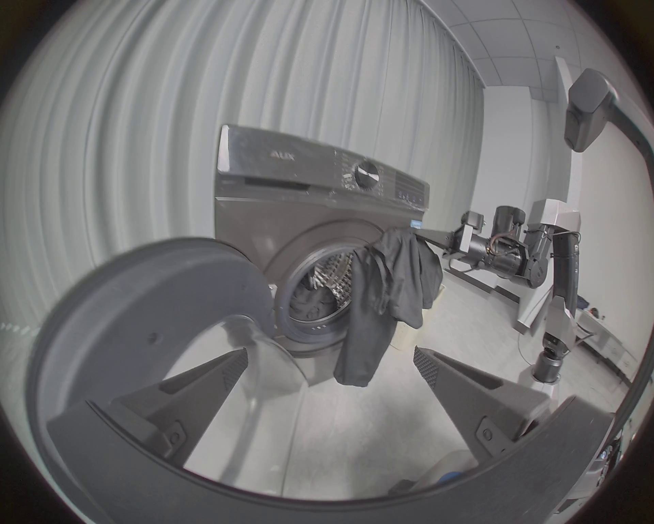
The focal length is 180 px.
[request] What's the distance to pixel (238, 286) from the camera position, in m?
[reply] Roughly 0.194 meters
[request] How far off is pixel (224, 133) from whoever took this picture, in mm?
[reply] Roughly 220 millimeters
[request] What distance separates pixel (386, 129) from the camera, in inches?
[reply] Roughly 37.2 inches
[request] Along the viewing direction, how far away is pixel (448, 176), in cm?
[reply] Roughly 143.2 centimeters
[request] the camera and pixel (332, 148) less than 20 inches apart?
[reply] Yes
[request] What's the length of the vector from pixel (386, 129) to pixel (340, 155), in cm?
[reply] Roughly 94.7 centimeters
